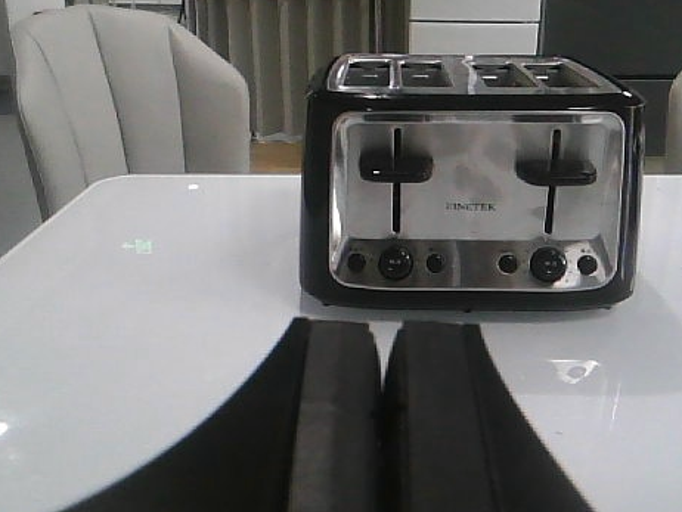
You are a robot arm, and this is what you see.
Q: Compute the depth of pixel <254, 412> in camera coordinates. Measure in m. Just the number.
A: 0.092
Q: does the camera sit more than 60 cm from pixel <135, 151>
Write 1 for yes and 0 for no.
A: 1
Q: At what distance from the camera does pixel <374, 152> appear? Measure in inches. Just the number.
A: 20.5
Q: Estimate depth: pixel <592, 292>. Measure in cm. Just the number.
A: 54.3
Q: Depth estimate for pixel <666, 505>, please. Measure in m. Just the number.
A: 0.375
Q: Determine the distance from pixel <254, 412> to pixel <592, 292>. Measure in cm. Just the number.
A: 49.5
